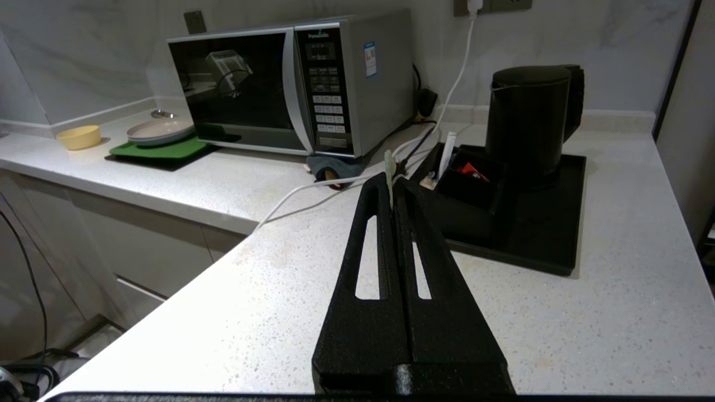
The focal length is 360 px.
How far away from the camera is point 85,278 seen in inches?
54.75

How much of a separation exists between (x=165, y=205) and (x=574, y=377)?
763mm

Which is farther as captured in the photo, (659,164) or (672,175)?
(672,175)

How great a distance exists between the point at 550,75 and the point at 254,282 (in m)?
0.540

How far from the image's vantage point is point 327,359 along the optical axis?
67mm

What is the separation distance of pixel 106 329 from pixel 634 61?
2.012m

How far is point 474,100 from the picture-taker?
36.38 inches

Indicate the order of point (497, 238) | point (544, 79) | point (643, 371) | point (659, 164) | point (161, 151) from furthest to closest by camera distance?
1. point (161, 151)
2. point (659, 164)
3. point (544, 79)
4. point (497, 238)
5. point (643, 371)

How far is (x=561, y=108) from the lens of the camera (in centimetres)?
57.0

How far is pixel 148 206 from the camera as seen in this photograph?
2.634 feet

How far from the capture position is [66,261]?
1388mm

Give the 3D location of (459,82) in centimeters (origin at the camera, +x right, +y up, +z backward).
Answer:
(26.0, 31.9, -92.1)

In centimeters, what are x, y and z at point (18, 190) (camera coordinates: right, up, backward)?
(-115.5, 6.2, -122.5)

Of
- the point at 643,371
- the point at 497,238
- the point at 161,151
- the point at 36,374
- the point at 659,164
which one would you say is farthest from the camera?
the point at 36,374

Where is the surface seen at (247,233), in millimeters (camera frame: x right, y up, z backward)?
(-202, -47, -663)

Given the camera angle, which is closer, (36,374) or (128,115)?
(36,374)

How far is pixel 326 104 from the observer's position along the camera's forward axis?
0.709 metres

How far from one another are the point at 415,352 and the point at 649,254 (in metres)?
0.535

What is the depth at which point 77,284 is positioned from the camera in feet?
4.849

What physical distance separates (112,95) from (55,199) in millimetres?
486

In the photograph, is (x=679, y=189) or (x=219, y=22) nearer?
(x=679, y=189)

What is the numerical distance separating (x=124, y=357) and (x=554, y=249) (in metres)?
0.538

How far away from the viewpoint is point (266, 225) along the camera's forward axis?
2.028ft
